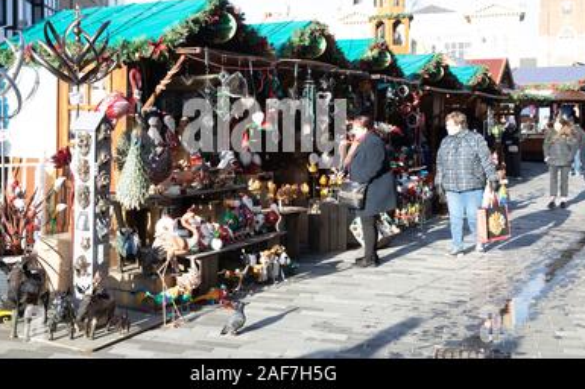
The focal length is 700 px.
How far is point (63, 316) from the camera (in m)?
5.211
